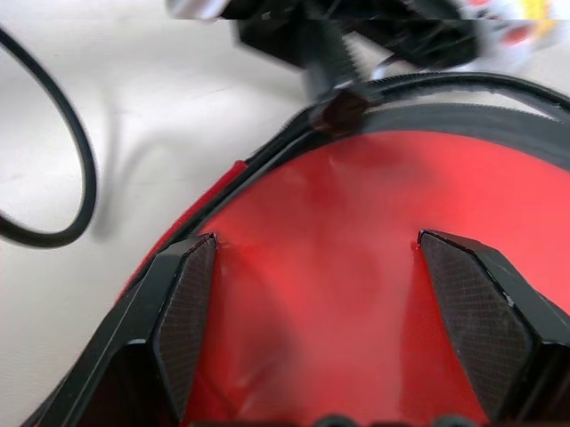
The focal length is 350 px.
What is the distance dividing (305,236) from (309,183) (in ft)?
0.059

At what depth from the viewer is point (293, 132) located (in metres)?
0.125

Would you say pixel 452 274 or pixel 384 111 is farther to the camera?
pixel 384 111

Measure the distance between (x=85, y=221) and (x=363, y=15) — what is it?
0.398 feet

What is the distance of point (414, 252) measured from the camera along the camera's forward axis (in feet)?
0.340

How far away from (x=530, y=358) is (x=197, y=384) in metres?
0.069

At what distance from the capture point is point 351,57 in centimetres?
10.5

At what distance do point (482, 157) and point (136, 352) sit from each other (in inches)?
4.63

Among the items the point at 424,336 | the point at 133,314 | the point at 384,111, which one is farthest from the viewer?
the point at 384,111

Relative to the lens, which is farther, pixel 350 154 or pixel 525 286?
pixel 350 154

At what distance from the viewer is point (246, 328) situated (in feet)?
0.303

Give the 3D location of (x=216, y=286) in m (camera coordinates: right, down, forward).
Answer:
(-0.018, 0.021, 0.100)

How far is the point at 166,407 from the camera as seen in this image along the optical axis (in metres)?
0.065

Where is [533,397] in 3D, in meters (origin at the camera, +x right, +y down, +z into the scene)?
(0.045, 0.033, 0.061)

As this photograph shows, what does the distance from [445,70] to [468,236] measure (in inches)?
2.76

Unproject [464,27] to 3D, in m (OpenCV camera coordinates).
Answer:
(0.064, -0.065, 0.122)

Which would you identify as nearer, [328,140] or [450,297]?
[450,297]

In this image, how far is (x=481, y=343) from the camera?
7.2 cm

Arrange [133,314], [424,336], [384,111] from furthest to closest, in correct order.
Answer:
[384,111] → [424,336] → [133,314]

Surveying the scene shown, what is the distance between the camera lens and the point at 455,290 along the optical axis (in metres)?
0.083

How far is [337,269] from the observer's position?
0.102 meters

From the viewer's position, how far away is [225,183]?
0.406 feet
